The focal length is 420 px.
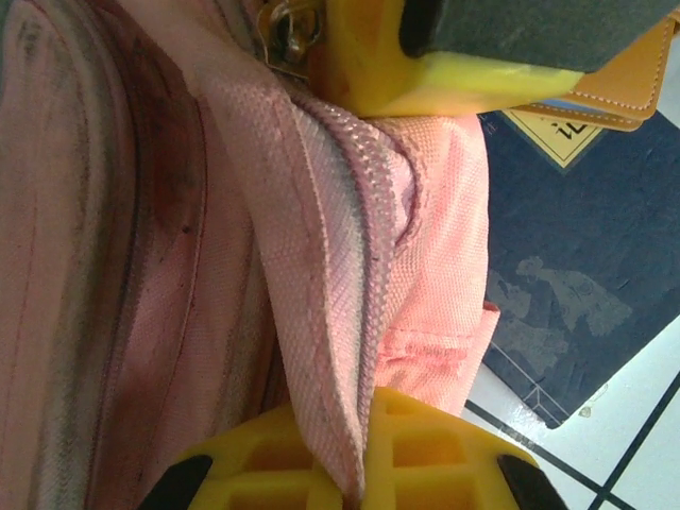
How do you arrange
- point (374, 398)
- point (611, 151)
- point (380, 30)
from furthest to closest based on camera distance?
1. point (611, 151)
2. point (374, 398)
3. point (380, 30)

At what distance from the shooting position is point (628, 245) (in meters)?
0.18

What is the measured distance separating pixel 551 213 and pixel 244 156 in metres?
0.17

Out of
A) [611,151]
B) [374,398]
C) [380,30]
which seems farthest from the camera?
[611,151]

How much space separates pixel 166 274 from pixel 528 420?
0.18 meters

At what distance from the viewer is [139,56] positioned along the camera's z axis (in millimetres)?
91

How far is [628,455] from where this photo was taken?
0.626 feet

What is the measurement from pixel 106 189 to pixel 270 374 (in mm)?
47

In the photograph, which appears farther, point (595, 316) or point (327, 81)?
point (595, 316)

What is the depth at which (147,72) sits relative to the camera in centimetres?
9.1

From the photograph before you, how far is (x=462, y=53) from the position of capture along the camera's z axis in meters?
0.05

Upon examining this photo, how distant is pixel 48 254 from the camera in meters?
0.08

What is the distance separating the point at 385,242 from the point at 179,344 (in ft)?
0.19

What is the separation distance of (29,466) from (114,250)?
0.04 metres

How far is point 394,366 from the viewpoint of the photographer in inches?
3.65

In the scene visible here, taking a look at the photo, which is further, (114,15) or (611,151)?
(611,151)

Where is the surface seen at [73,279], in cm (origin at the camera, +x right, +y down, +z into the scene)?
(-4.9, 0.4, 7.7)

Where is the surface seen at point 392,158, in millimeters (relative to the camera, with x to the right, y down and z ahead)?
(8, -15, 64)

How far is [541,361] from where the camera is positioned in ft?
0.61

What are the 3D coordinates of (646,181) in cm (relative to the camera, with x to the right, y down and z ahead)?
(13.5, -3.3, 18.2)

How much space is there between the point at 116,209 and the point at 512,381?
0.572 feet

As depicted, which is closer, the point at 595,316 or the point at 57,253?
the point at 57,253

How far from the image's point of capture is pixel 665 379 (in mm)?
190
